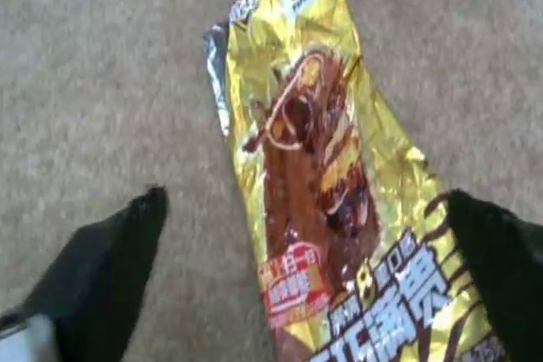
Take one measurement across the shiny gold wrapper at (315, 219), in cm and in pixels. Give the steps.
Real size ≈ 6.8 cm
Endpoints: (253, 245), (430, 173)
Size in the image = √((430 − 253)² + (245 − 173)²) = 191 px
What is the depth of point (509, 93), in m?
0.209
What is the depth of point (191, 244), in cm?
15.7
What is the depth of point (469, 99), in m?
0.205
